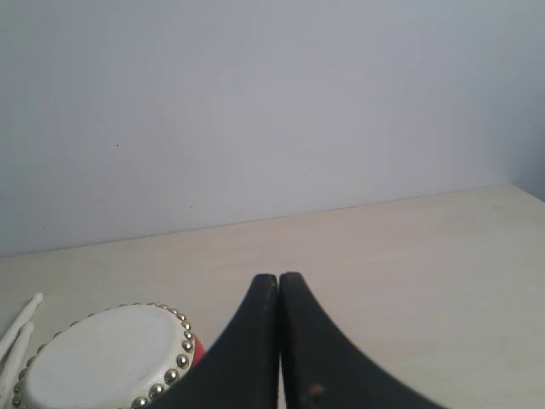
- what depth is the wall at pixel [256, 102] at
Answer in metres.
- Roughly 0.620 metres from the viewpoint.
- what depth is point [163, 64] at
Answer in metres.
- Roughly 0.588 metres from the viewpoint.
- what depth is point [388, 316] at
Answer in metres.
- Roughly 0.451 metres from the viewpoint.
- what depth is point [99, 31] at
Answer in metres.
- Roughly 0.564 metres from the viewpoint.
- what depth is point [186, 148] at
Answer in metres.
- Roughly 0.644 metres from the viewpoint.
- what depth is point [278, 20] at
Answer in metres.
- Roughly 0.572 metres from the viewpoint.
